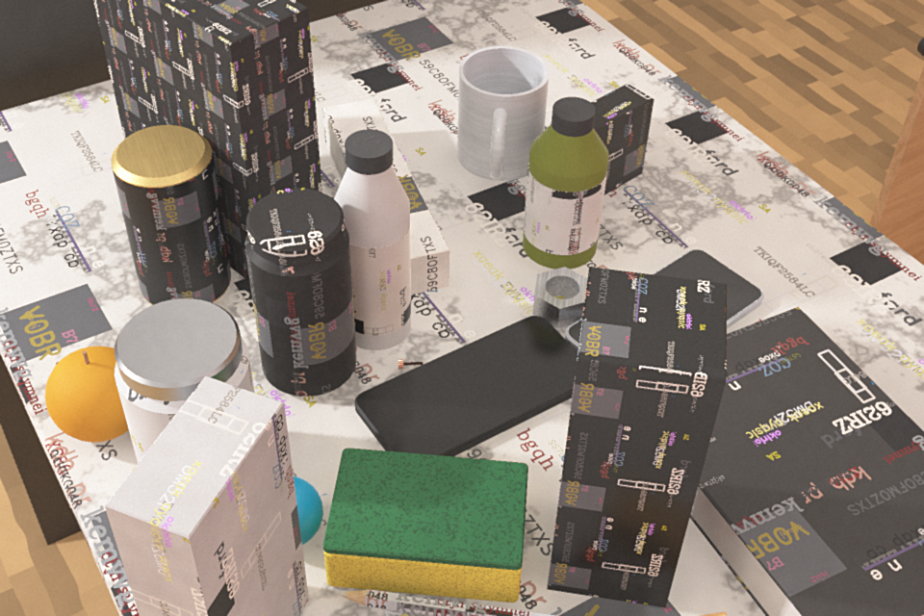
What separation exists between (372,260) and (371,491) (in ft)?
0.52

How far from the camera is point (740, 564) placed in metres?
0.69

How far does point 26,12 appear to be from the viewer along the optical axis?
102.1 centimetres

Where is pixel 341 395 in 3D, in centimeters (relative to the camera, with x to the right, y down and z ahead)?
(-8.1, 5.9, 79.7)

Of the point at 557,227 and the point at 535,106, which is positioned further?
the point at 535,106

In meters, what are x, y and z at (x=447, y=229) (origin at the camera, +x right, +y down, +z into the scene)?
(-0.012, -0.061, 0.922)

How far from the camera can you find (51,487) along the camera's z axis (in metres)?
1.40

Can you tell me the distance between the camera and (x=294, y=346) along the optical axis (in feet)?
2.47

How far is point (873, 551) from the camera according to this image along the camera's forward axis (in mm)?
677

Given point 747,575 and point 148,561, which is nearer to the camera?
point 148,561

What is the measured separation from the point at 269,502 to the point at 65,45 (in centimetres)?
63.7

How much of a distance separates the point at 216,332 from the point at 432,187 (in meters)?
0.33

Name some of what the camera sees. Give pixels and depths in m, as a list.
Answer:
- nut (559, 287): 0.865 m
- sponge (427, 525): 0.675 m

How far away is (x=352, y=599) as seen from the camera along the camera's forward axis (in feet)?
2.22

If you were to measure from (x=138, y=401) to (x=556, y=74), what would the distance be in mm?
567

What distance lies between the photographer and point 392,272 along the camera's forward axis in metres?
0.78

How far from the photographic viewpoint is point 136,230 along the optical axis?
799 millimetres

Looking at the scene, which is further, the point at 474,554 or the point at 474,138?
the point at 474,138
